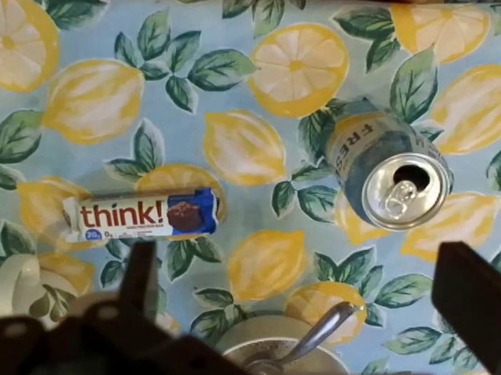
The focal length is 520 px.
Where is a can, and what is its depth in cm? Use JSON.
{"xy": [377, 157], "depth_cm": 32.2}
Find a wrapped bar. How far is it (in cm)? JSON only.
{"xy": [141, 215], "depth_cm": 45.2}
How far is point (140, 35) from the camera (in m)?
0.41
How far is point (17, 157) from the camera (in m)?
0.45
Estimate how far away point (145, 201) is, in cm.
45.1
